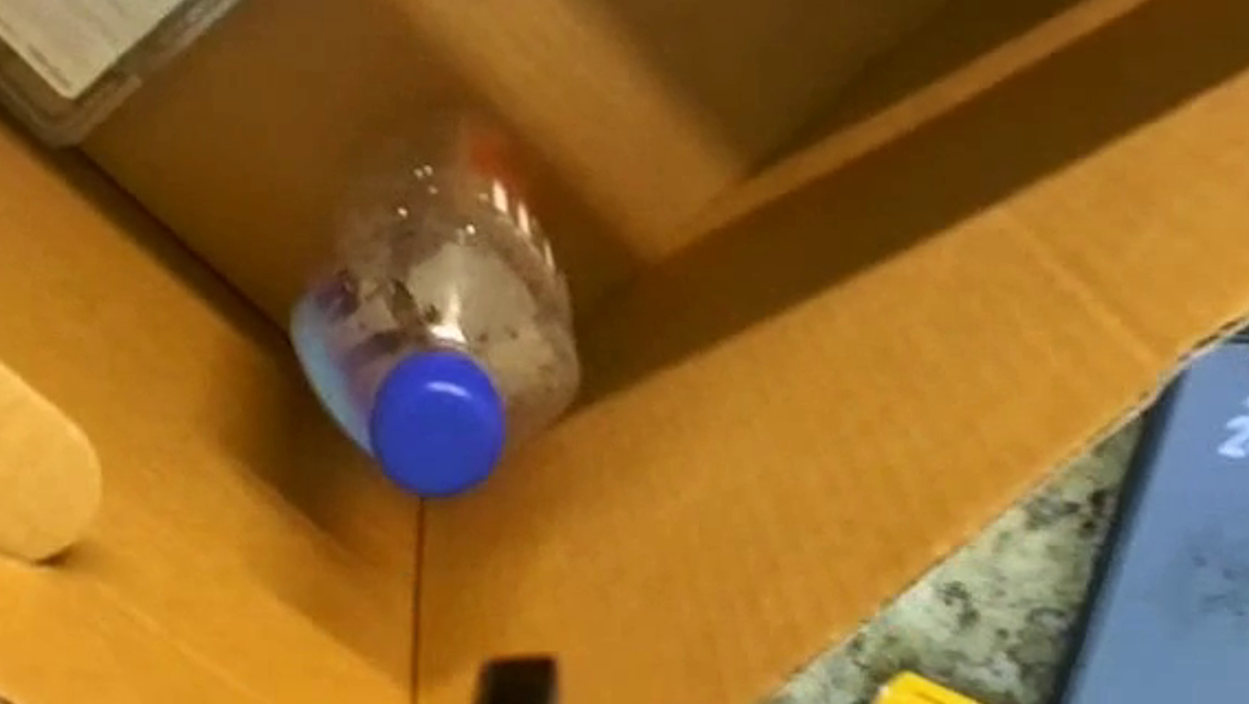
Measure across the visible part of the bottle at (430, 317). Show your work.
Physical span ≈ 7.0 cm
Endpoints: (307, 371), (557, 262)
Span in the image = √((557 − 307)² + (371 − 262)²) = 273 px
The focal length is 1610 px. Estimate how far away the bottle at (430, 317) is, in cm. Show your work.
Depth = focal length × physical span ÷ span in the image = 1610 × 7.0 ÷ 273 = 41.3 cm
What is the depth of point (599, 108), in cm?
51.1
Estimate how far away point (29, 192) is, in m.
0.453
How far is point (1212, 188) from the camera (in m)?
0.327
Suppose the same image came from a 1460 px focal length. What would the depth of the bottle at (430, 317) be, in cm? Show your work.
Depth = focal length × physical span ÷ span in the image = 1460 × 7.0 ÷ 273 = 37.4 cm
